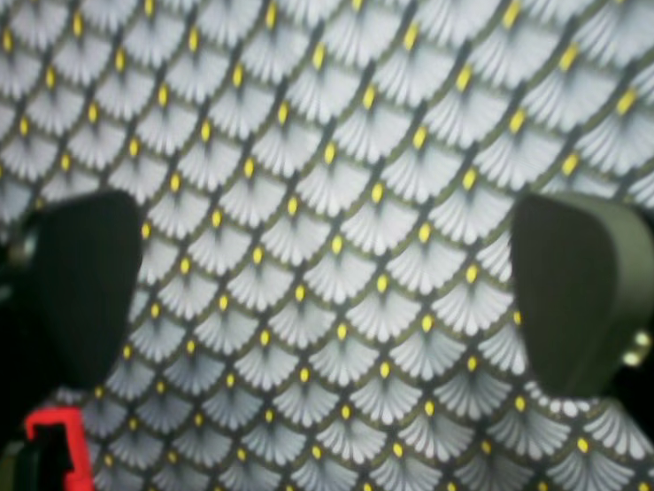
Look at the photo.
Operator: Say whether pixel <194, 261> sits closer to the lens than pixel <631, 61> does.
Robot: Nope
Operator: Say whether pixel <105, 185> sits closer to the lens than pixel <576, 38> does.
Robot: Nope
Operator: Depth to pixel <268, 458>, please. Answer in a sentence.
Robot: I'd say 24.2 cm.
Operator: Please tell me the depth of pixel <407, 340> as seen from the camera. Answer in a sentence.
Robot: I'd estimate 22.0 cm.
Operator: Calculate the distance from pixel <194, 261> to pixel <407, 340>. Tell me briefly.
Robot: 11.0 cm
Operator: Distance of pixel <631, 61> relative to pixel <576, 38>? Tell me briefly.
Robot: roughly 2.2 cm
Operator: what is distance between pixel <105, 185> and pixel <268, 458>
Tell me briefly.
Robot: About 16.0 cm, straight-line.
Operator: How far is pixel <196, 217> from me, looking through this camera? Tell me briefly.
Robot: Somewhere near 23.4 cm.
